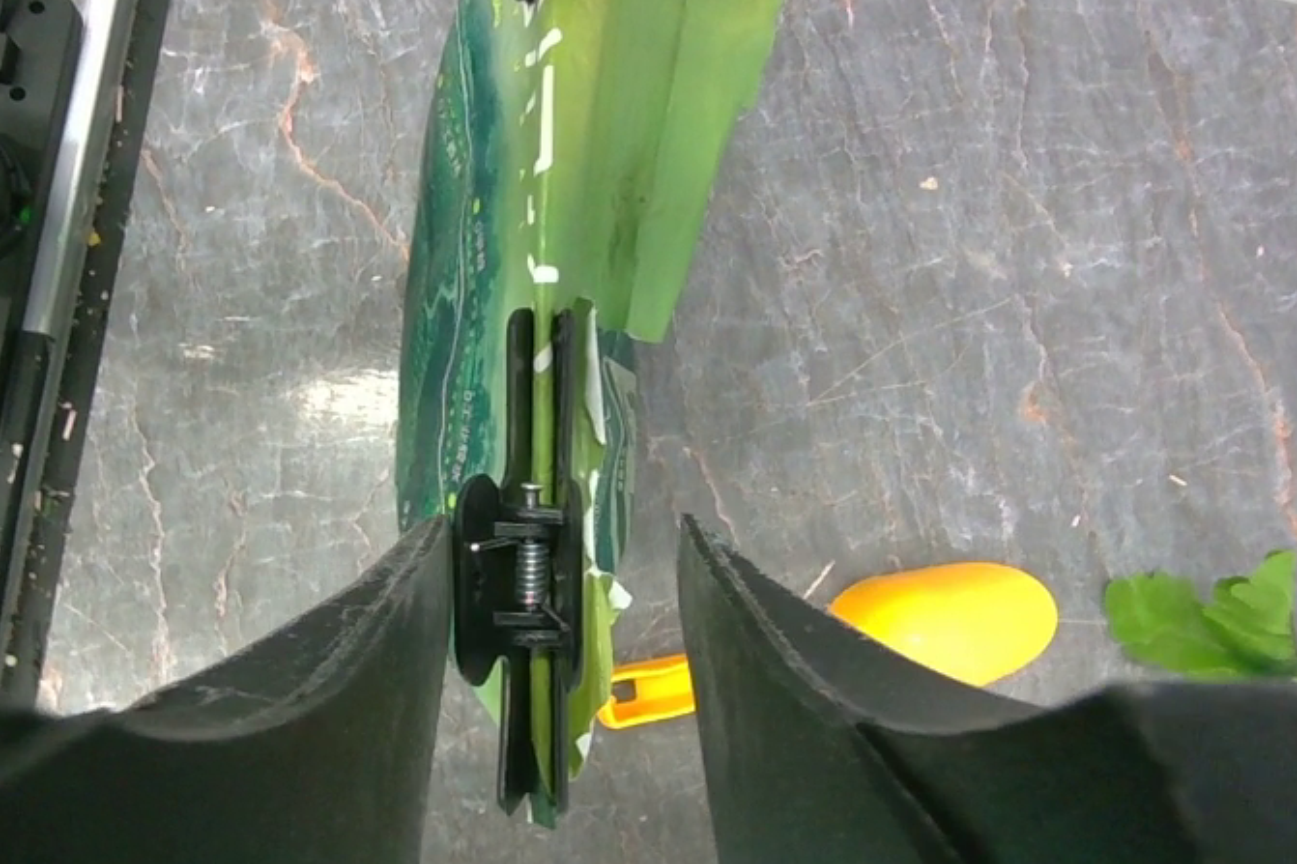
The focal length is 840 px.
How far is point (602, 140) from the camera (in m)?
0.191
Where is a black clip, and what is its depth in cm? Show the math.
Location: (520, 532)
Edge pixels: (518, 312), (518, 805)
Apparent size = 805 - 312 = 493 px
Actual size ≈ 9.4 cm
Depth = focal length · actual size / apparent size = 840 · 9.4 / 493 = 16.0 cm
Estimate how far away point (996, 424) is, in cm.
41.5
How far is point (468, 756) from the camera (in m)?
0.354
